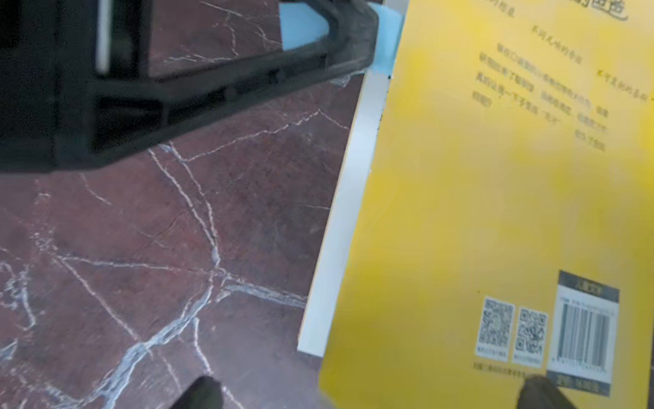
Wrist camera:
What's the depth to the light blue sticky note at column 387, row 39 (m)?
0.129 meters

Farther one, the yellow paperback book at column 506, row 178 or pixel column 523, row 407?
the yellow paperback book at column 506, row 178

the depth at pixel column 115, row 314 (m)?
0.203 meters

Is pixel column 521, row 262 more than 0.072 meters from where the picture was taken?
yes

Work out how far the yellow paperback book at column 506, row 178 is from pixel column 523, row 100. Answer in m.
0.029 meters

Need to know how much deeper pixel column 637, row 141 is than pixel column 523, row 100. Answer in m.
0.023 meters

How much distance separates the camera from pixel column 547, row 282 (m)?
0.154 meters

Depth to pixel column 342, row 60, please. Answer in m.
0.115 meters

